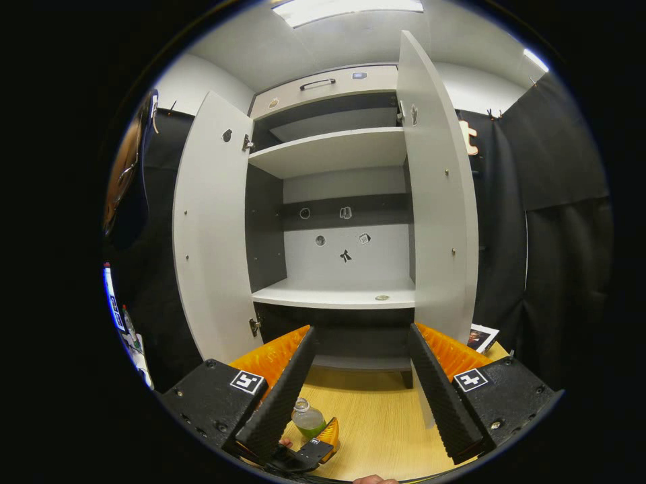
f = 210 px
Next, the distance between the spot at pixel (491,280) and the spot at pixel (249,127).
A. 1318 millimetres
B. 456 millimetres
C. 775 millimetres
A
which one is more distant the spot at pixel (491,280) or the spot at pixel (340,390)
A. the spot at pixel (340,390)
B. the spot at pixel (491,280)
B
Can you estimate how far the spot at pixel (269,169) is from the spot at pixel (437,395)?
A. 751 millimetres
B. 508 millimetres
A
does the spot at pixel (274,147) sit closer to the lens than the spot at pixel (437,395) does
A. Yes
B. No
B
